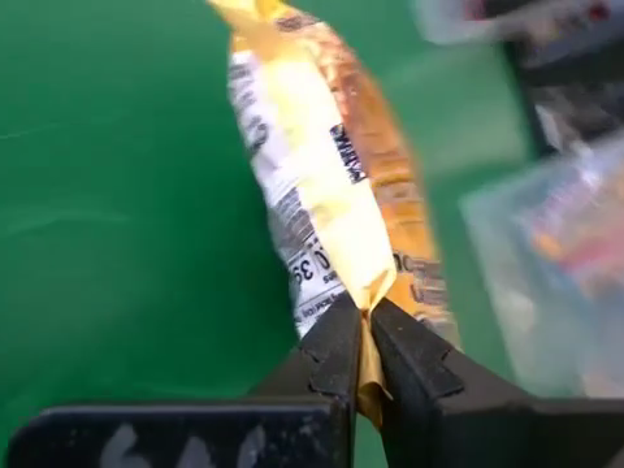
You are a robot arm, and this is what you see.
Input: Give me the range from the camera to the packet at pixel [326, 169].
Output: Approx. 96 millimeters
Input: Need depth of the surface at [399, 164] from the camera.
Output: Approx. 111 millimeters
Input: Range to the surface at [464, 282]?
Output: Approx. 270 millimeters
